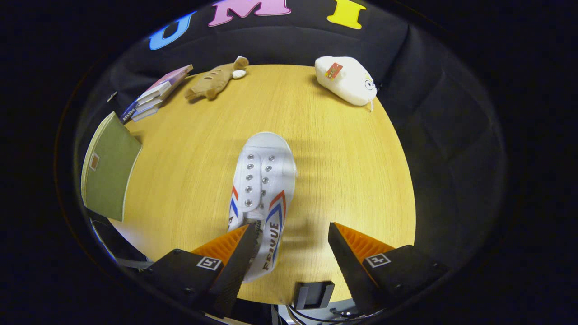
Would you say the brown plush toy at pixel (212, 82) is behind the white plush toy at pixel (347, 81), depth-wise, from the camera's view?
Yes.
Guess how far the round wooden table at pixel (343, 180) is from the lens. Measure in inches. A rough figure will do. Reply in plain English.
In this image, the depth of the round wooden table at pixel (343, 180) is roughly 10 inches.
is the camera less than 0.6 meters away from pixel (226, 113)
Yes.
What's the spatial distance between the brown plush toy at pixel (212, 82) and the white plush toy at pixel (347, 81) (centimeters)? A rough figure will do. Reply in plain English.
In the real scene, the brown plush toy at pixel (212, 82) and the white plush toy at pixel (347, 81) are separated by 36 centimeters, point to point.
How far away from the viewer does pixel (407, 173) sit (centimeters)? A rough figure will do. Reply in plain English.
Along the camera's viewing axis, pixel (407, 173) is 25 centimeters out.
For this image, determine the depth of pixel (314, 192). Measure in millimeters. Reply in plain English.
Pixel (314, 192) sits 231 millimeters from the camera.
